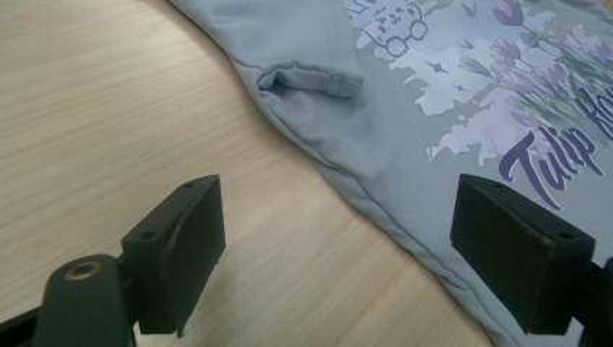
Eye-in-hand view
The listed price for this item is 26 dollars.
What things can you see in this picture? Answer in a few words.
A grey printed shirt, a wooden surface and black gripper jaws.
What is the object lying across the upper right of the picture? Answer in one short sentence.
It is a grey shirt with a purple floral print.
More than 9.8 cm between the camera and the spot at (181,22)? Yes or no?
Yes
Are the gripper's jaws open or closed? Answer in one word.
Open
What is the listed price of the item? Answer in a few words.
26 dollars
